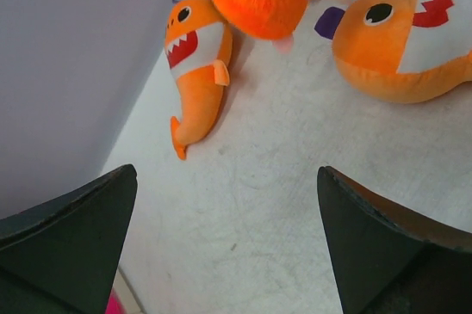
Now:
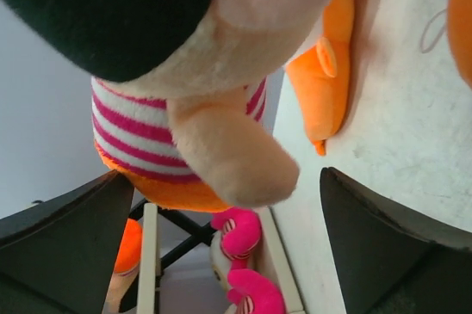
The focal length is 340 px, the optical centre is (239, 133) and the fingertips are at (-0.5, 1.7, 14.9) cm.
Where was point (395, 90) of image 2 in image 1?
[260, 105]
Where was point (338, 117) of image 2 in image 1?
[211, 123]
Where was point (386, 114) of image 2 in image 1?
[251, 121]
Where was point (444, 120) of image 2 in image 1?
[295, 119]
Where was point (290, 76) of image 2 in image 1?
[182, 84]
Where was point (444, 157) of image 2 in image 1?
[294, 141]
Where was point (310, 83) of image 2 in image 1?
[200, 91]
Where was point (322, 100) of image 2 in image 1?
[205, 106]
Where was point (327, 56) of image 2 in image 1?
[224, 71]
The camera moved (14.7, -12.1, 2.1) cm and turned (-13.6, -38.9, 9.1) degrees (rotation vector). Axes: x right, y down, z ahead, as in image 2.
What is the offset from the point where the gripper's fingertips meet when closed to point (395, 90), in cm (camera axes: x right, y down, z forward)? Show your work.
In image 1: (260, 105)
Lens distortion: small
Without the rotation = (260, 105) rotated by (13.6, 38.9, -9.1) degrees = (545, -38)
Shift in x = 545 - 395 = 150 px
Pixels from centre = 545 - 239 = 306 px
Depth = (focal length * move right - pixels from centre * move ahead) / shift = (340 * 14.7 - 306 * 2.1) / 150 = (4998 - 642.6) / 150 = 4355.4 / 150 = 29.0 cm
Right of the camera = (x - centre x) * depth / focal length = (395 - 239) * 29.0 / 340 = 13.3 cm
Down from the camera = (y - centre y) * depth / focal length = (90 - 133) * 29.0 / 340 = -3.7 cm
Offset = (right, down, depth) - fingertips = (13.3, -3.7, 29.0) - (-0.5, 1.7, 14.9) = (13.8, -5.4, 14.1) cm
Between the fingers? no
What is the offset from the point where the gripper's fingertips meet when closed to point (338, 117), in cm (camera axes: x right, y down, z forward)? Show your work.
In image 1: (211, 123)
Lens distortion: small
Without the rotation = (211, 123) rotated by (13.6, 38.9, -9.1) degrees = (465, 10)
Shift in x = 465 - 338 = 127 px
Pixels from centre = 465 - 239 = 226 px
Depth = (focal length * move right - pixels from centre * move ahead) / shift = (340 * 14.7 - 226 * 2.1) / 127 = (4998 - 474.6) / 127 = 4523.4 / 127 = 35.6 cm
Right of the camera = (x - centre x) * depth / focal length = (338 - 239) * 35.6 / 340 = 10.4 cm
Down from the camera = (y - centre y) * depth / focal length = (117 - 133) * 35.6 / 340 = -1.7 cm
Offset = (right, down, depth) - fingertips = (10.4, -1.7, 35.6) - (-0.5, 1.7, 14.9) = (10.9, -3.4, 20.7) cm
Between the fingers? no
